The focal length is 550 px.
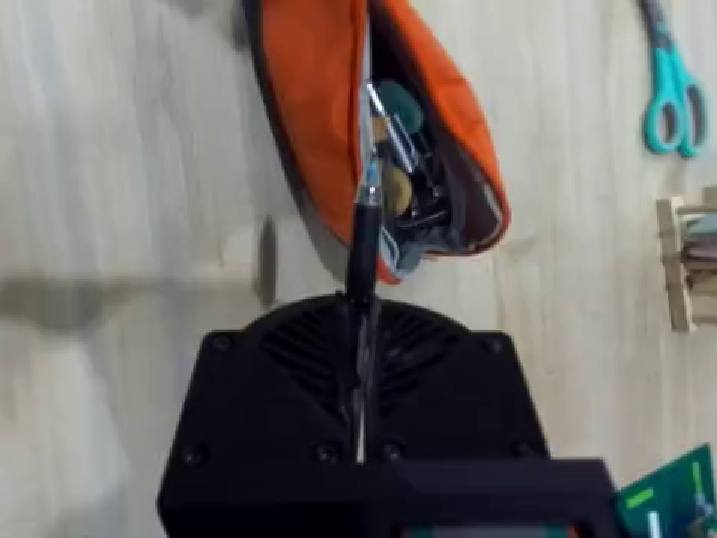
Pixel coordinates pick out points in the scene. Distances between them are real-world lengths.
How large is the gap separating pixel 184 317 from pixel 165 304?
0.015 meters

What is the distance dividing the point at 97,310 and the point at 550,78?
1.271 feet

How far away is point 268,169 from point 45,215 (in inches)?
5.31

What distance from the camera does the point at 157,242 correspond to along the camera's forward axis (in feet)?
1.106

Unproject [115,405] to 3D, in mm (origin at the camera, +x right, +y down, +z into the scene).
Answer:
(-148, 83, 332)

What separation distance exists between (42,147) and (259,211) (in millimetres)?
130

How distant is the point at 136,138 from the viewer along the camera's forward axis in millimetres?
329

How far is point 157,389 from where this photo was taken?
0.342 metres

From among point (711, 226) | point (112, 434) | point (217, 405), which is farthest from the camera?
point (711, 226)

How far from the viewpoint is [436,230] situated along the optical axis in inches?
14.69

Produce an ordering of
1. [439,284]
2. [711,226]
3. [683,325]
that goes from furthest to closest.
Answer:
[683,325] > [711,226] > [439,284]

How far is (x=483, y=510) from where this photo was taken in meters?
0.102

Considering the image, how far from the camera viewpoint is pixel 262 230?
363 millimetres

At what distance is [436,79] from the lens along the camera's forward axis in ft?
1.018

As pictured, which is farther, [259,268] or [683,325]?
[683,325]

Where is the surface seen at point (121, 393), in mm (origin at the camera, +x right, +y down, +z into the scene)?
(-145, 76, 333)

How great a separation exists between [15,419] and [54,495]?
5.2cm

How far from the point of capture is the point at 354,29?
292mm

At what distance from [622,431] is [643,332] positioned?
0.093 metres

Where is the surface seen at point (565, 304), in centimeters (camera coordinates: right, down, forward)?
(17.8, 3.0, 47.2)

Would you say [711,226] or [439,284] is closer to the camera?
[439,284]

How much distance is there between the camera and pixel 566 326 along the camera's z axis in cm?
47.4

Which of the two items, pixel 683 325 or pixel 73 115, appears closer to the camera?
pixel 73 115
